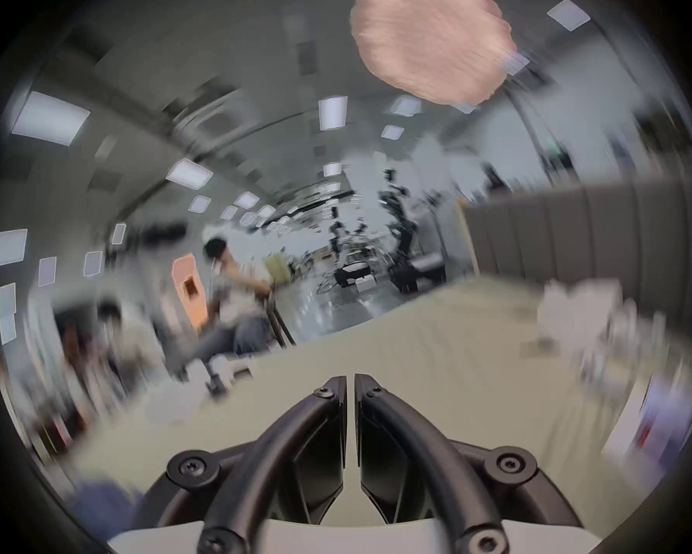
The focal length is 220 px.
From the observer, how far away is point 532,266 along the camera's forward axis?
2.006 ft

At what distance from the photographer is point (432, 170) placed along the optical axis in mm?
2648

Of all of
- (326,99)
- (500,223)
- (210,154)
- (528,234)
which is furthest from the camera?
(210,154)

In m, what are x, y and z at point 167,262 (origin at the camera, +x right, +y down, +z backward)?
(-6.244, -0.531, -6.003)

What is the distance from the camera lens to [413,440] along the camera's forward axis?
5.4 centimetres

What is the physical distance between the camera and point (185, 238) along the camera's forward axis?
6.221 m

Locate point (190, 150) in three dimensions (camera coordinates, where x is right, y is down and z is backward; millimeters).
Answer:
(-3008, -2440, -3057)

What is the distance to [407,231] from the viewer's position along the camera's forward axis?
2.590 meters

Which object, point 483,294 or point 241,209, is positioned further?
point 241,209

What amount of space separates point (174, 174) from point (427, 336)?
16.170 ft

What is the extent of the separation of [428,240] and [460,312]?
3.418 m

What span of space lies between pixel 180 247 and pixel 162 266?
0.949 meters

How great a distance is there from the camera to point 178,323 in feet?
20.061

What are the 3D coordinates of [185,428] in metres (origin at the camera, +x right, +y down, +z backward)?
(-0.511, 0.469, -0.451)

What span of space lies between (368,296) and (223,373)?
8.286 ft

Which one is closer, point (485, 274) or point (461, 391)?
point (461, 391)

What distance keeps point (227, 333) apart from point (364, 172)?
19.574 feet

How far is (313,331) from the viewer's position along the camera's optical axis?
99.33 inches

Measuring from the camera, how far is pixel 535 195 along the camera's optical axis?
19.73 inches

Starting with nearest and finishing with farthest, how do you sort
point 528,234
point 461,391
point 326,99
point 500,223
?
point 461,391
point 528,234
point 500,223
point 326,99

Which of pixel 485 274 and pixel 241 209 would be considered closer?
pixel 485 274

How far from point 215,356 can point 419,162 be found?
339.9 centimetres

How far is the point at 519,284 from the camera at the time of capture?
0.677 m
